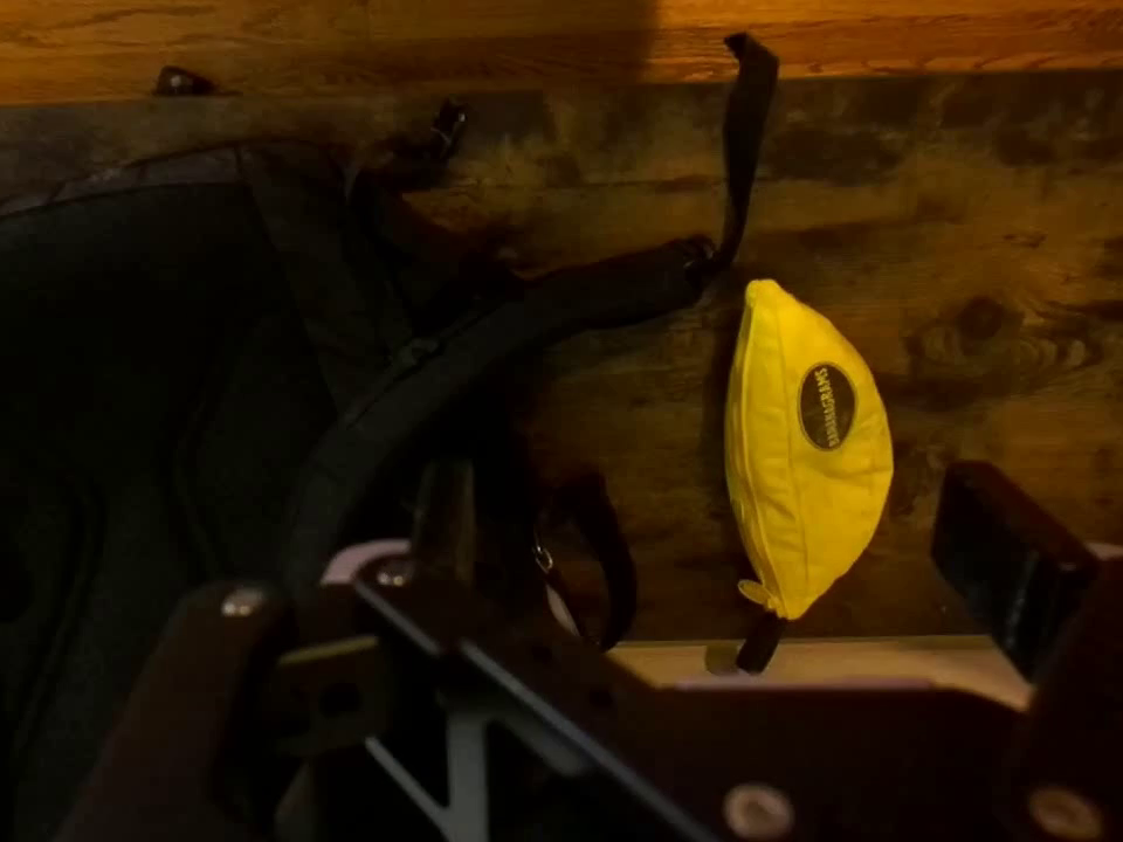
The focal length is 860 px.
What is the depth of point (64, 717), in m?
0.374
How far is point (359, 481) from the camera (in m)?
0.367
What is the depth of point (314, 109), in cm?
44.8
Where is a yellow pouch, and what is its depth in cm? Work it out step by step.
Location: (804, 457)
Edge pixels: (725, 450), (891, 450)
Apparent span = 891 - 725 = 166 px
Real span: about 9.3 cm
Depth = focal length * real span / apparent span = 860 * 9.3 / 166 = 48.2 cm
